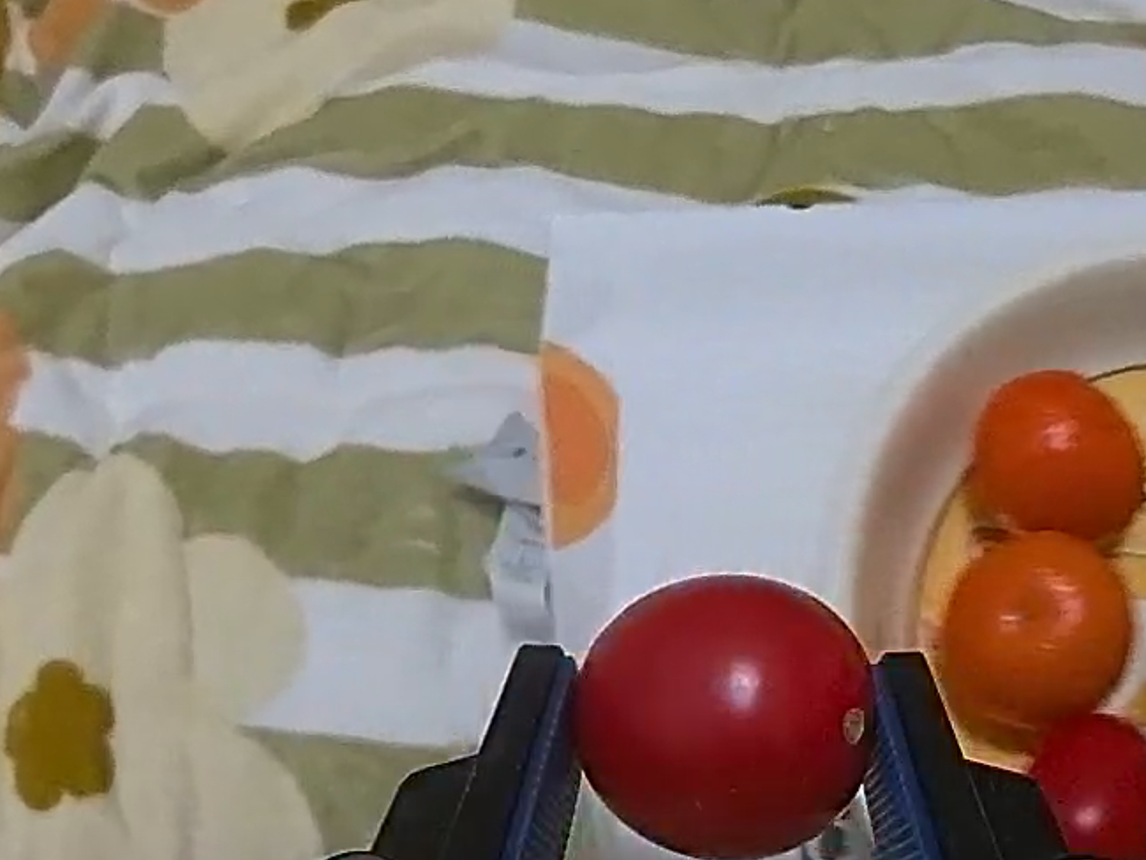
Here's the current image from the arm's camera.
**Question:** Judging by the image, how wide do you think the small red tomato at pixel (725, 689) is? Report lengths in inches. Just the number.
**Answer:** 1.2

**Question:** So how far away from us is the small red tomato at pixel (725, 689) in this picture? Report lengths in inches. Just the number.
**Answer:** 4.1

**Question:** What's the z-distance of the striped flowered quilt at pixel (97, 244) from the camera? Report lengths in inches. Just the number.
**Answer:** 23.1

